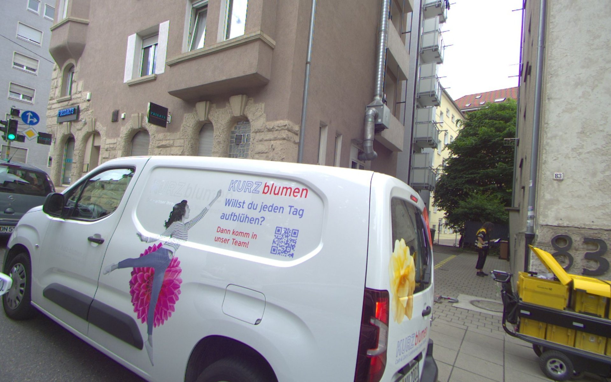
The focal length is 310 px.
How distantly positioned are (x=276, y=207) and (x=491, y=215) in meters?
18.8

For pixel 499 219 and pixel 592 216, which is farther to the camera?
pixel 499 219

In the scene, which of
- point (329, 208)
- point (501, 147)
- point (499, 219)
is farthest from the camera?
point (501, 147)

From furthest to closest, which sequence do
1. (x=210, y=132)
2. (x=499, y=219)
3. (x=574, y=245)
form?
(x=499, y=219)
(x=210, y=132)
(x=574, y=245)

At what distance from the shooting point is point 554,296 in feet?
12.2

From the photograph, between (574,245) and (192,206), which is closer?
(192,206)

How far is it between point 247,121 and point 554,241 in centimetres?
716

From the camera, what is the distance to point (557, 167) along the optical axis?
4.82 m

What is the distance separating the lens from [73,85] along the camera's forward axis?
14.2m

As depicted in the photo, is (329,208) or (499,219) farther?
(499,219)

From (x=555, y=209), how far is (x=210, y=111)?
8.40 metres

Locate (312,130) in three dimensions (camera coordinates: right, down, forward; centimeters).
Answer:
(15, -179, 855)

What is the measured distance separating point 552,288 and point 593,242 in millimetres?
1403

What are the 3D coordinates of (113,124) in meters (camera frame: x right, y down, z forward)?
(-7.50, -2.81, 12.15)

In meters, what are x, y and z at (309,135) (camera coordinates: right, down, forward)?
(0.08, -1.65, 8.45)

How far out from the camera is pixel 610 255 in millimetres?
4355

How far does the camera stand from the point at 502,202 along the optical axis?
2072cm

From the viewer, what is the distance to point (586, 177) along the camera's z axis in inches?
182

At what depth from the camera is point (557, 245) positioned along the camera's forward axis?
465cm

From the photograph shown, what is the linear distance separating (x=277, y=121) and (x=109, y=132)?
8297mm

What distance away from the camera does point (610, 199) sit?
4.45 meters

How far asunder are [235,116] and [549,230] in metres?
7.32

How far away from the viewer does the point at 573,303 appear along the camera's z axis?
3820 mm
